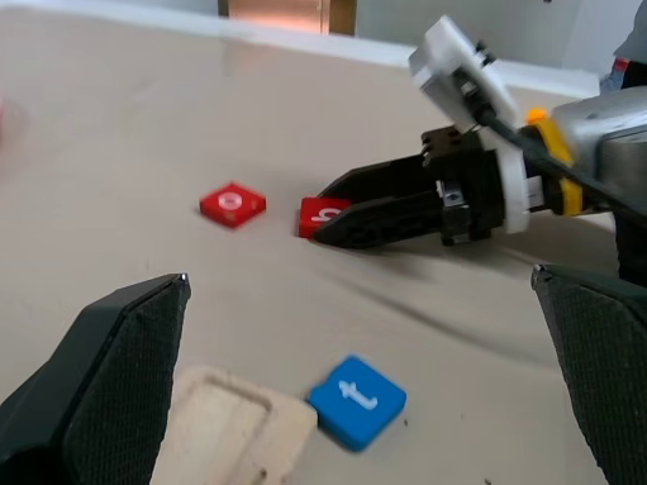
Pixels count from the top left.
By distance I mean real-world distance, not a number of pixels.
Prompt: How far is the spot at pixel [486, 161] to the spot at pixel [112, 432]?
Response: It comes to 22 cm.

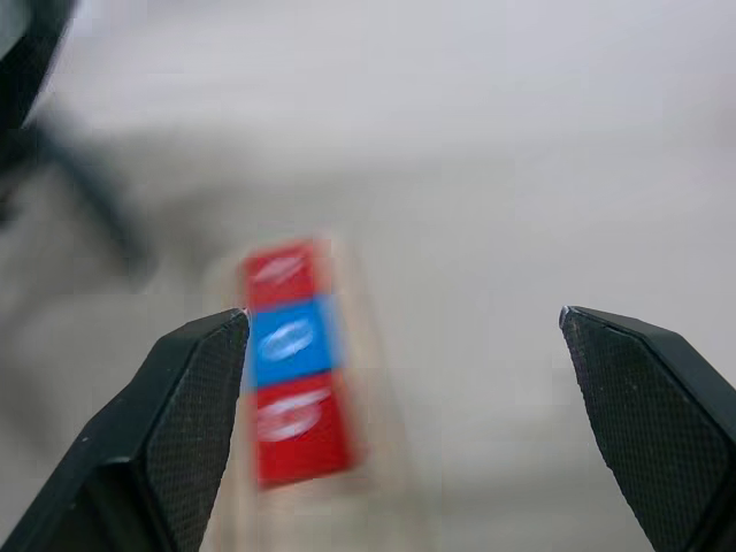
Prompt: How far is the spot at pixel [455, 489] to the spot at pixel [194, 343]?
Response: It comes to 9 cm.

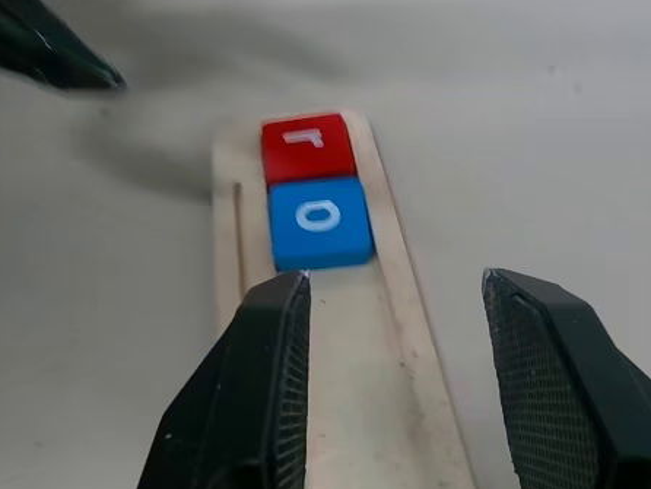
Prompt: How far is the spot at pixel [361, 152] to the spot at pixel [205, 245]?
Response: It comes to 7 cm.

